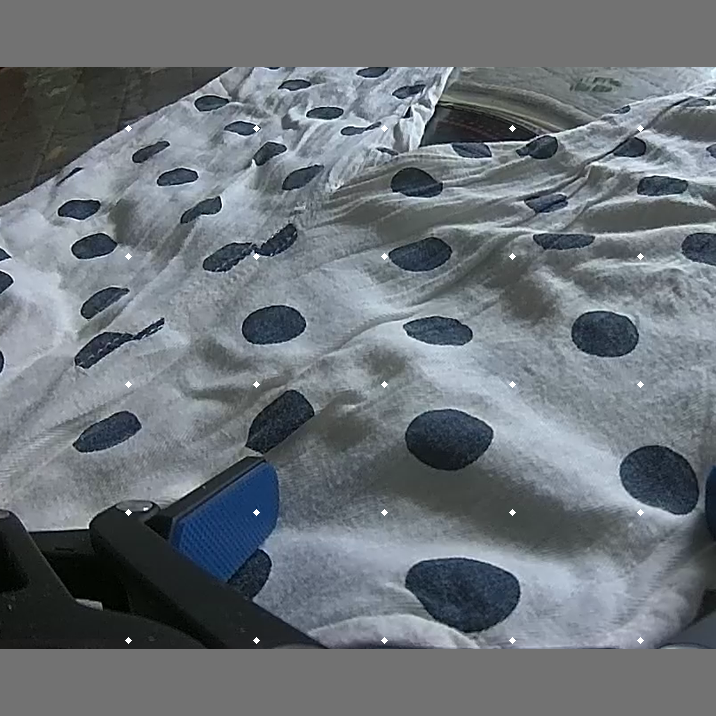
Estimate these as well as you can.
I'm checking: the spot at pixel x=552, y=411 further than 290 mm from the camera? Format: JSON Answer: {"result": false}
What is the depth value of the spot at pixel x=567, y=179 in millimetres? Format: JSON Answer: {"result_mm": 275}
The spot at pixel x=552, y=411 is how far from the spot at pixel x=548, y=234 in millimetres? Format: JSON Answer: {"result_mm": 93}
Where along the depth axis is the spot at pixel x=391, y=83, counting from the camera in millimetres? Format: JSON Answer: {"result_mm": 388}
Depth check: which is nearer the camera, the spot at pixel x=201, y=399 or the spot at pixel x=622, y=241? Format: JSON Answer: {"result": "spot at pixel x=201, y=399"}
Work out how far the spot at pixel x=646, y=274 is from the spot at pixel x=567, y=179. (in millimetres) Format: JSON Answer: {"result_mm": 79}
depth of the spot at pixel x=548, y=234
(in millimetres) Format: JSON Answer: {"result_mm": 242}
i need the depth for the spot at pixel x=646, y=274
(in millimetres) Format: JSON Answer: {"result_mm": 215}
